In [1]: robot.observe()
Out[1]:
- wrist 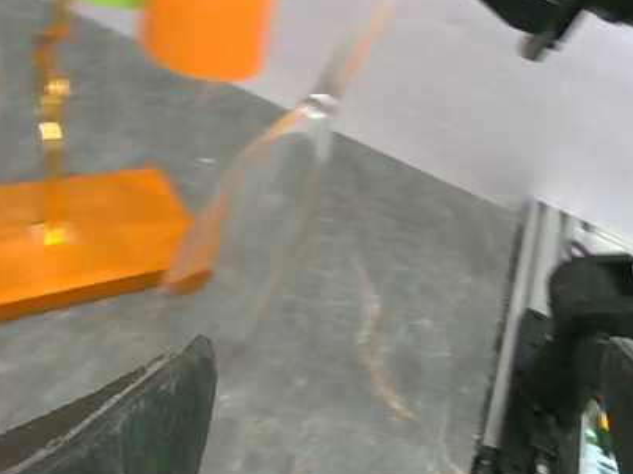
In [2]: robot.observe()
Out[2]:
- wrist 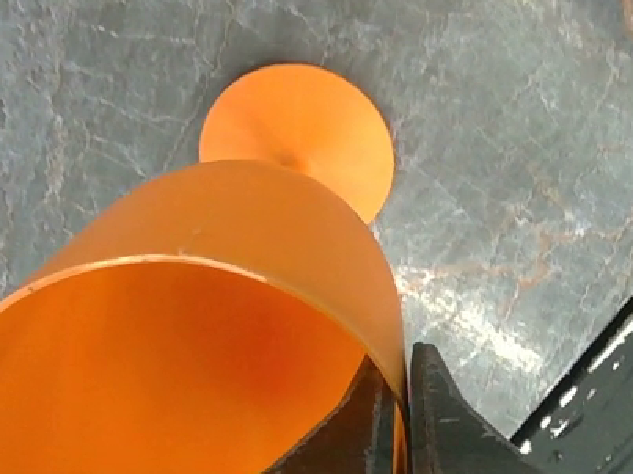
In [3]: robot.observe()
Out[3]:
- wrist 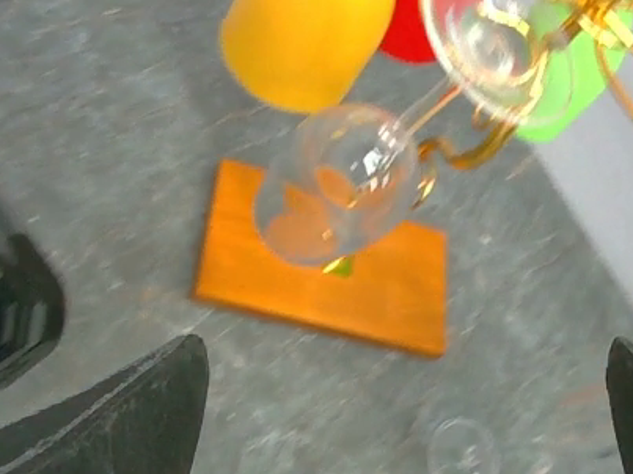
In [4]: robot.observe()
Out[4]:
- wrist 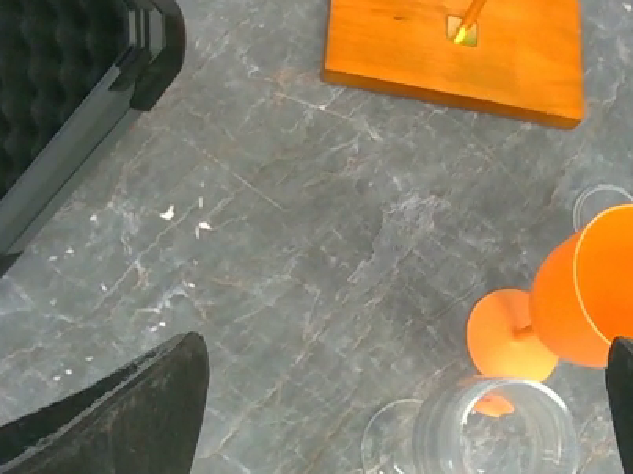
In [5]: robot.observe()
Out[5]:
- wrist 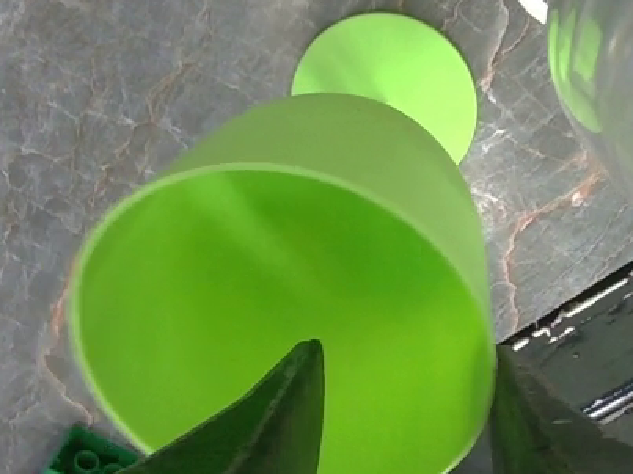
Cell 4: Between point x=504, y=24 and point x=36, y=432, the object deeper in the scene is point x=504, y=24.
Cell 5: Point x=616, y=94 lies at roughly 9.3 centimeters from the camera.
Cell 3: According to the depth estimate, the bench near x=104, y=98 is 55.5 centimeters from the camera.
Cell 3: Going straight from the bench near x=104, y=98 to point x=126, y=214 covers 9.9 centimeters.
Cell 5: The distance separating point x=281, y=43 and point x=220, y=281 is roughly 12.6 centimeters.
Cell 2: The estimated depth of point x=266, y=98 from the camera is 25.9 centimeters.
